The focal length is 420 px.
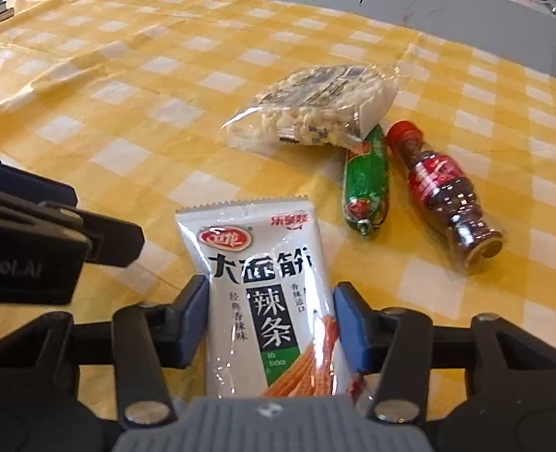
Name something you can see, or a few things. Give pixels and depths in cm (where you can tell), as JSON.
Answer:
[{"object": "small clear plastic bottle", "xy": [442, 197]}, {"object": "white snack packet", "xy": [262, 289], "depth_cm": 14.0}, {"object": "table", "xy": [109, 100], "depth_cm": 28.8}, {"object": "green sausage-shaped stick", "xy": [364, 180], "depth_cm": 20.4}, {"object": "crinkled transparent bag", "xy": [314, 107]}]

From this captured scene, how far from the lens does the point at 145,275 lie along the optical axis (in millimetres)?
184

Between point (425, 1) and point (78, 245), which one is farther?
point (425, 1)

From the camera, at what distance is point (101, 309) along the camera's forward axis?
0.556 feet

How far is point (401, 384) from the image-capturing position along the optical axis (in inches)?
2.65

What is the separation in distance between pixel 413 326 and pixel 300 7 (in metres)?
0.47

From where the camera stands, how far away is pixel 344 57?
0.35m

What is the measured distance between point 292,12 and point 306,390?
43.4 cm

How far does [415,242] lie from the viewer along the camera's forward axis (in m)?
0.21

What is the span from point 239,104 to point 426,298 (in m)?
0.18

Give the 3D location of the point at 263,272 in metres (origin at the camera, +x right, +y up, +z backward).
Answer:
(-0.005, -0.016, -0.144)

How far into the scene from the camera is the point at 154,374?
0.07 m

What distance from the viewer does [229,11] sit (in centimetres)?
44.0

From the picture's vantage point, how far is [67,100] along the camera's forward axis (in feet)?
0.95

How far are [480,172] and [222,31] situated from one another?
0.920ft

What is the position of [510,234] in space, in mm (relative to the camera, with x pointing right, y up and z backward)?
(129, -7, -212)

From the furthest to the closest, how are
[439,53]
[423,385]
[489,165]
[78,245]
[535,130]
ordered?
1. [439,53]
2. [535,130]
3. [489,165]
4. [78,245]
5. [423,385]

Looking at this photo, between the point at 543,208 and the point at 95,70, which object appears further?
the point at 95,70
